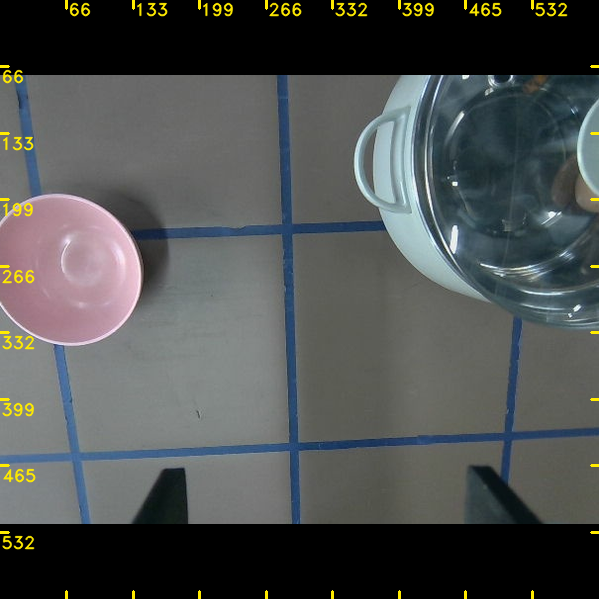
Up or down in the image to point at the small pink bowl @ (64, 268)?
up
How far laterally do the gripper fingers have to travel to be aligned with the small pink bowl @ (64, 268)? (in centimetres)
left 23.1 cm
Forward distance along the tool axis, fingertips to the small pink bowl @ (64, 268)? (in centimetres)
29.7 cm
